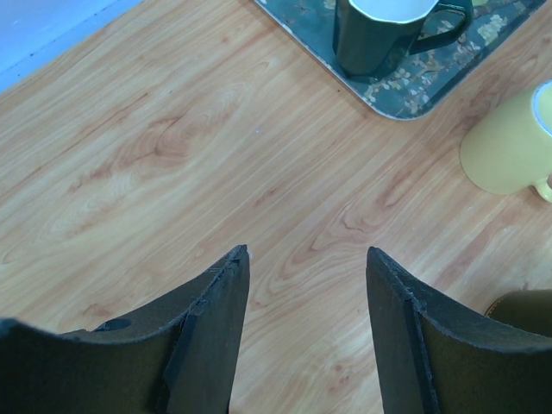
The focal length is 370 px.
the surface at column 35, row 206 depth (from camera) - 14.6 inches.
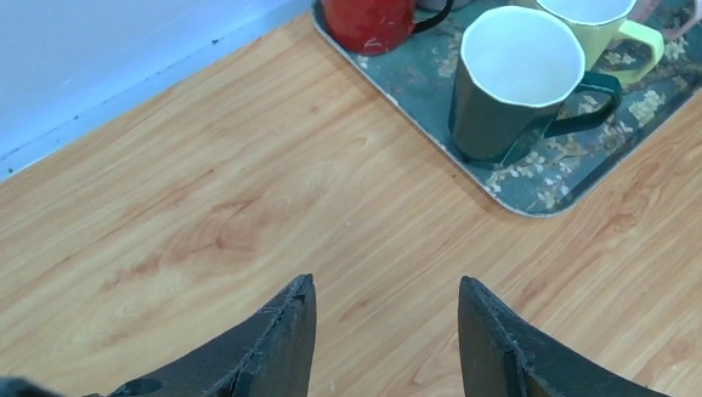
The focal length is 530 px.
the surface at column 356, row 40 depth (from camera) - 18.5 inches.
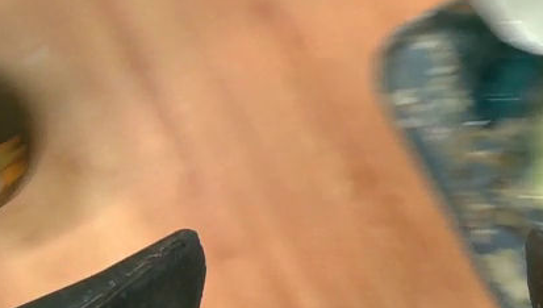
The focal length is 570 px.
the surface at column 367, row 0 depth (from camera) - 15.8 inches.
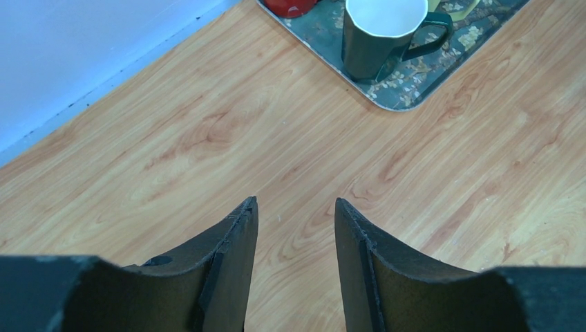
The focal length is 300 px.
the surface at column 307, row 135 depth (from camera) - 15.3 inches.
